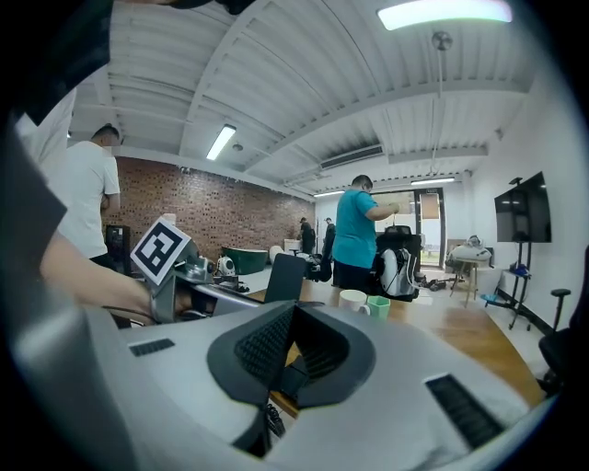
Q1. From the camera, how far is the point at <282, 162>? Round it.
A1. Approx. 324 cm

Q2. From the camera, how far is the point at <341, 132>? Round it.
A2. Approx. 216 cm

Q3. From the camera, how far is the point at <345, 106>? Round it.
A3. Approx. 153 cm

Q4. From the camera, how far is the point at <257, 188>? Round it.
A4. Approx. 391 cm

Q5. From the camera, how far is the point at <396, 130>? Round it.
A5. Approx. 178 cm

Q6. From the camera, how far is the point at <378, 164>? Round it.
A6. Approx. 250 cm

